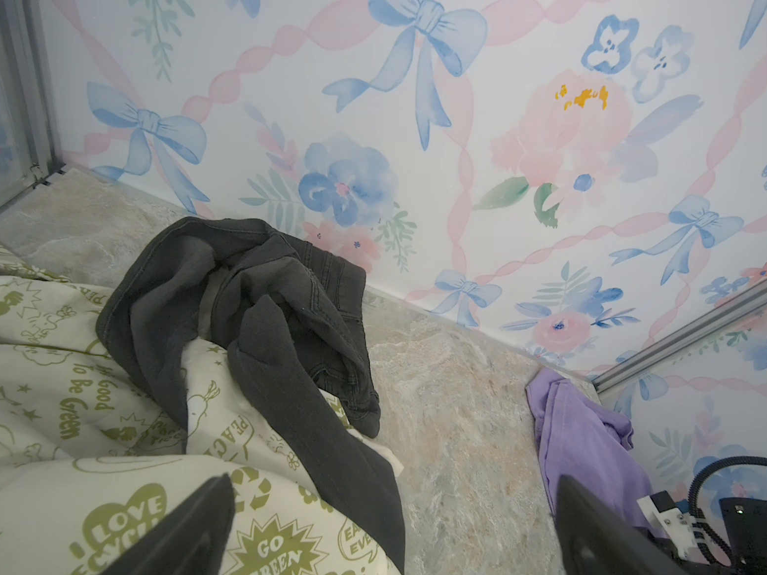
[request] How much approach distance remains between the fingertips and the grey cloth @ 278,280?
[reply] About 30.9 cm
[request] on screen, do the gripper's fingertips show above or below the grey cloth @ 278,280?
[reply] Below
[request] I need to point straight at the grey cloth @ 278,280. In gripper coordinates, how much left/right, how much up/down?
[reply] 13.2 cm left, 6.9 cm down
